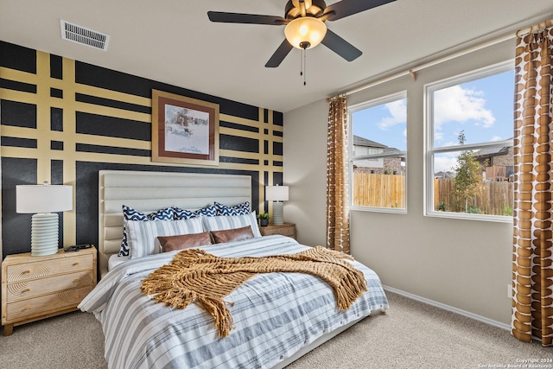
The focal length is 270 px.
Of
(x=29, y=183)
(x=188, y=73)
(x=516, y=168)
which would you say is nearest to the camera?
(x=516, y=168)

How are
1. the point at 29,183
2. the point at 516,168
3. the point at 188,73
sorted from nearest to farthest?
1. the point at 516,168
2. the point at 29,183
3. the point at 188,73

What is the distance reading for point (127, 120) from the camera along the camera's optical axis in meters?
3.27

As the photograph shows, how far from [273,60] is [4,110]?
2651mm

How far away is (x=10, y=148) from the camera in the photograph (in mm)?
2617

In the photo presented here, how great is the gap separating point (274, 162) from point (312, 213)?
116cm

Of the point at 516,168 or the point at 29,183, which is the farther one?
the point at 29,183

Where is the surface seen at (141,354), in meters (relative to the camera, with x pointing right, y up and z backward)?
(-0.71, -0.89, -1.40)

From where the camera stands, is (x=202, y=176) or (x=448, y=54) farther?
(x=202, y=176)

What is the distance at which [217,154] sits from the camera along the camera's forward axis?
13.1 ft

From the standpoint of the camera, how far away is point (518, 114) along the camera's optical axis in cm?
228

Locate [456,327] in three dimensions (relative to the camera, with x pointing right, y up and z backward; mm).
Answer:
(1625, -1294, -2420)

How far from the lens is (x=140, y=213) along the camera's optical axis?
3.00 m

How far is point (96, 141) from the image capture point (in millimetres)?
3078

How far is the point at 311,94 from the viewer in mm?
3957

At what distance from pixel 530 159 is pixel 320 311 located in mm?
2091

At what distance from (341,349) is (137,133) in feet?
10.5

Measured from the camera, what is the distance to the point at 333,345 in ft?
7.05

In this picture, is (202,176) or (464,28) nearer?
(464,28)

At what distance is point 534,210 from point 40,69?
15.6 feet

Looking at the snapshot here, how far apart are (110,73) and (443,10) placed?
11.2ft

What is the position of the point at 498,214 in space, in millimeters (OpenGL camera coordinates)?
(2089, -285, -2529)

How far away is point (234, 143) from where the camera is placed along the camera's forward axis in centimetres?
424
